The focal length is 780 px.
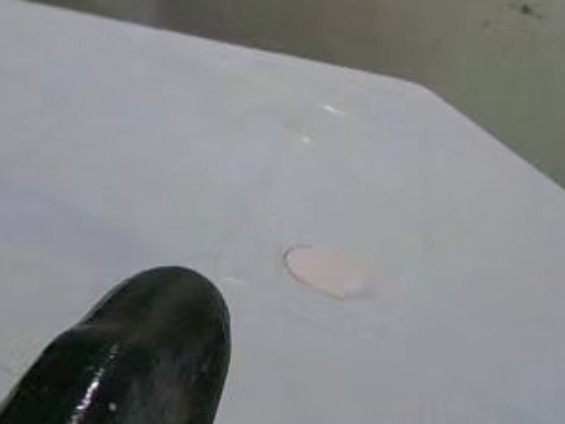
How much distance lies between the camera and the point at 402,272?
0.479 metres

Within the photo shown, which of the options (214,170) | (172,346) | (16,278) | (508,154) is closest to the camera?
(172,346)

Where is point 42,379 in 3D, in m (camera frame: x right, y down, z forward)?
(-0.021, 0.015, 0.074)

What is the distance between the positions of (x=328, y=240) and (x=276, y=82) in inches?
13.20

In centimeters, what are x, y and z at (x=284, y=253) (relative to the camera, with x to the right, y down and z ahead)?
(0.3, 2.4, 45.3)

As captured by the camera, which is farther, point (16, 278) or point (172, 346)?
point (16, 278)

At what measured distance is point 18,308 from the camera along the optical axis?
340 millimetres

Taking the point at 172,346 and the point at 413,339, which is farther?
the point at 413,339

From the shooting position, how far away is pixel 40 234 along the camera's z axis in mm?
395

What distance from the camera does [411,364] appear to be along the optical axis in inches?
15.35

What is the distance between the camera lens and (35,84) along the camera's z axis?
1.851 feet

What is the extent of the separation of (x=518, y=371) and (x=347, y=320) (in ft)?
0.335

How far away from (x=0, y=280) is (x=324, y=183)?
26.9 cm

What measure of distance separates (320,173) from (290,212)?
0.087 metres

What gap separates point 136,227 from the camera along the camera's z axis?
0.429 metres

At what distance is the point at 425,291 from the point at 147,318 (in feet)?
1.300

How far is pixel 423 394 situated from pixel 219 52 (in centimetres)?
53.0

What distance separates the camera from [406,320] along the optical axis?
0.429 meters

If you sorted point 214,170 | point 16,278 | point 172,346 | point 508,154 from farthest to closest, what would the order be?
point 508,154 → point 214,170 → point 16,278 → point 172,346

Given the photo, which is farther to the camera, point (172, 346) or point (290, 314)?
point (290, 314)

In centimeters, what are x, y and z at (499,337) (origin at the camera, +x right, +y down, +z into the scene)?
(12.9, 7.5, 44.6)

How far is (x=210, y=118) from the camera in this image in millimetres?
617

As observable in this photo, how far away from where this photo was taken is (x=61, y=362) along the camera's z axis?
7.5 centimetres
